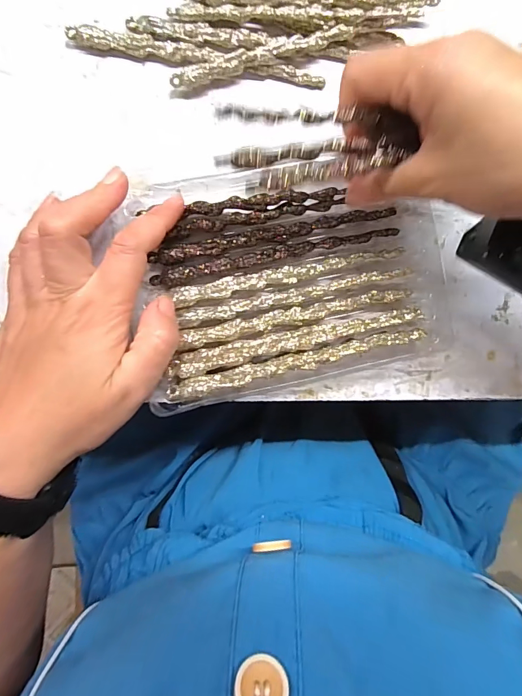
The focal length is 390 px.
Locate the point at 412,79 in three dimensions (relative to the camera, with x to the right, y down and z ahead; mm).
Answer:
(61, -109, 142)

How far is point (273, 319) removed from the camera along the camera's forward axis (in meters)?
0.24

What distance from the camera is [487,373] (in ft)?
0.88

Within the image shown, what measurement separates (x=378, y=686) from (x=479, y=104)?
22.2 cm

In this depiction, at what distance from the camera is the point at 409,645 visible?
0.17 m

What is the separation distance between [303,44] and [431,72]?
4.74 inches

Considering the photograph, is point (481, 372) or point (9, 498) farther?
point (481, 372)

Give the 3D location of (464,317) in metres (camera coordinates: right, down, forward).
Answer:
(0.139, -0.024, 0.262)

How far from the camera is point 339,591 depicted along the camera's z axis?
19.3cm

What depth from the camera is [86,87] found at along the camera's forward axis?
0.22 m

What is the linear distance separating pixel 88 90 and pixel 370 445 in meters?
0.34

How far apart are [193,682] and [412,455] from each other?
0.28m

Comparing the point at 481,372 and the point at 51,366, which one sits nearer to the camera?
the point at 51,366

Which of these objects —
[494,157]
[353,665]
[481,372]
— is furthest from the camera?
[481,372]

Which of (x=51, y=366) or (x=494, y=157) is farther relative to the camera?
(x=51, y=366)

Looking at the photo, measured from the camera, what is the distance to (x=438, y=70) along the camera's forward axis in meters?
0.13

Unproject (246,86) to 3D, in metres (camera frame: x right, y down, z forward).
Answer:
(-0.009, -0.169, 0.229)

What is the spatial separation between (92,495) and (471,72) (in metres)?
0.41

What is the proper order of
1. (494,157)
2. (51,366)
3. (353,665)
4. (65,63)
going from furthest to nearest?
(65,63) > (51,366) > (353,665) > (494,157)

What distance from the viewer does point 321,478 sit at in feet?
1.07

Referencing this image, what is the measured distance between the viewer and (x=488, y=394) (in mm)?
269

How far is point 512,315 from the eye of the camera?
10.39 inches

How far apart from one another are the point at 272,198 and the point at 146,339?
0.11 meters
